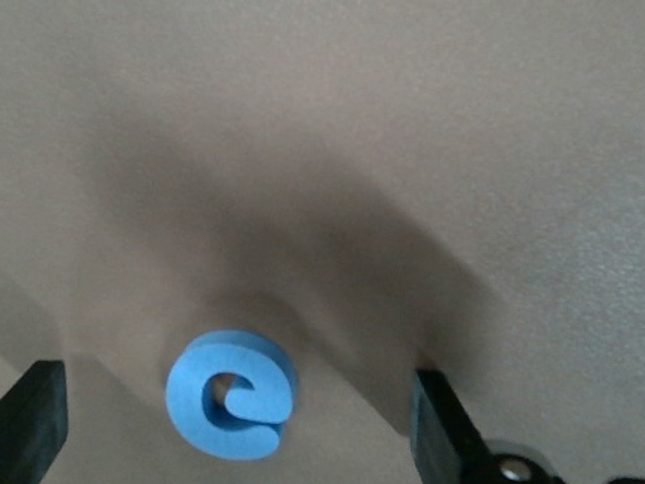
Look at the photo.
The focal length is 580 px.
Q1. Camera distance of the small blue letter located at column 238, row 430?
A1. 14.5 centimetres

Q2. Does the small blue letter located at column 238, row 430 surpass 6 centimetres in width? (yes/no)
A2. No

